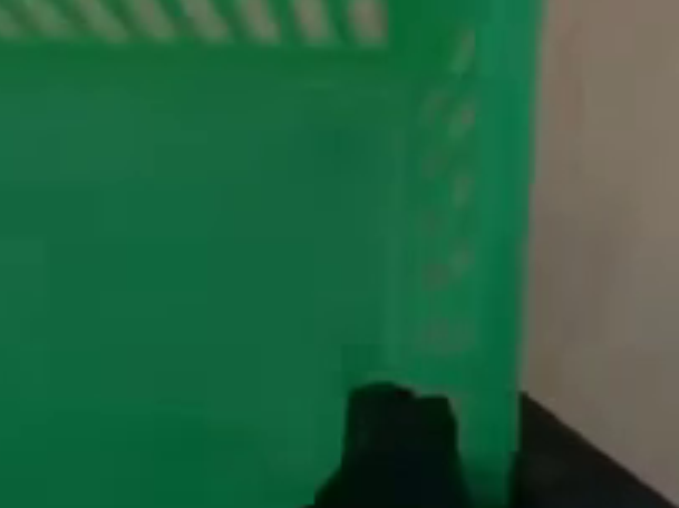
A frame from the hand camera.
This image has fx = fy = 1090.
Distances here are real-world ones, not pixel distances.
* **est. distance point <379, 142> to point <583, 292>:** 37 mm
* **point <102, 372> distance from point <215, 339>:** 17 mm
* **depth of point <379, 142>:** 157 mm
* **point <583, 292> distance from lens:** 158 mm
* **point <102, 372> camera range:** 158 mm
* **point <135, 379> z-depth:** 158 mm
